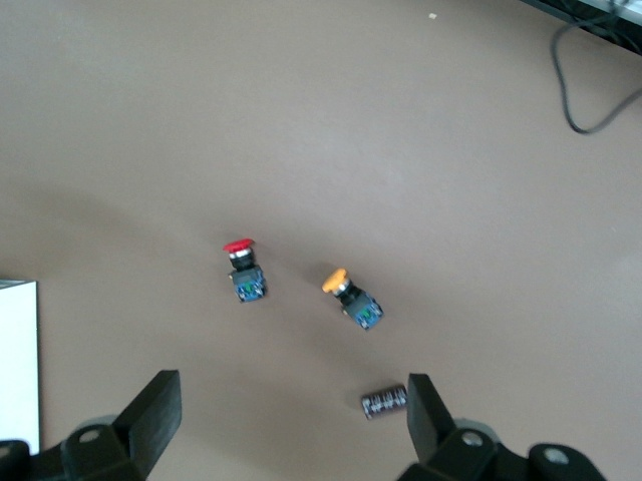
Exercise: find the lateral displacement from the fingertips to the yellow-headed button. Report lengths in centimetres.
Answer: right: 3 cm
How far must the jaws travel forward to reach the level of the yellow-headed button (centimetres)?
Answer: 33 cm
